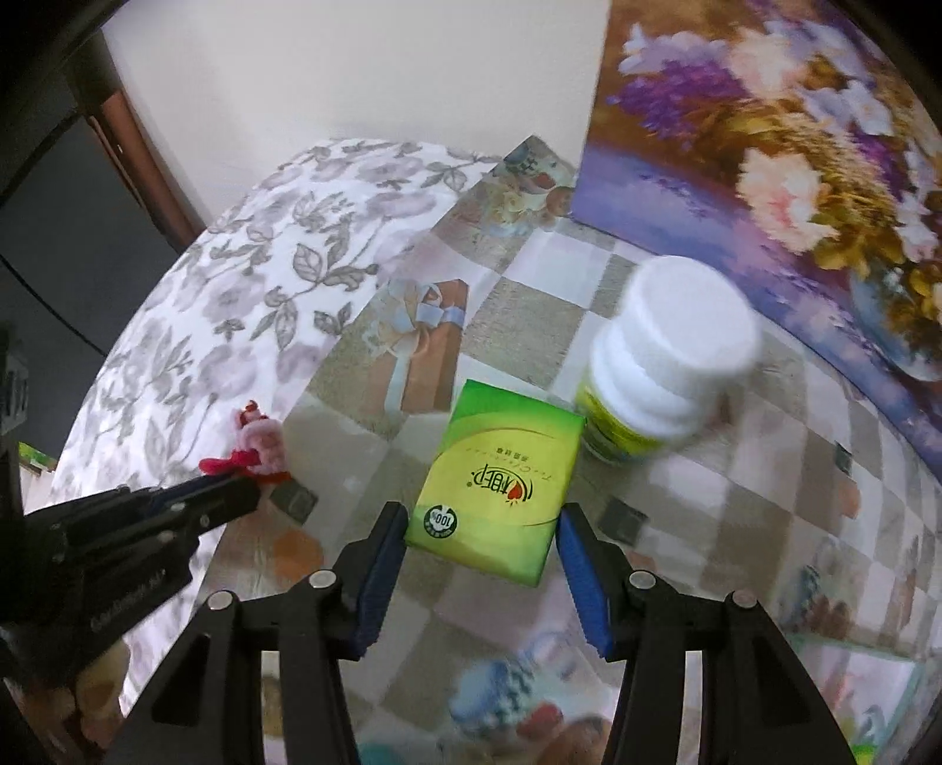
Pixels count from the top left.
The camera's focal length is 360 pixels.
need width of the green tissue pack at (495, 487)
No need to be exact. ~0.04 metres
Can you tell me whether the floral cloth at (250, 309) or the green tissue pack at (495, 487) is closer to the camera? the green tissue pack
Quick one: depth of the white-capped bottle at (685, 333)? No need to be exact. ~0.10 metres
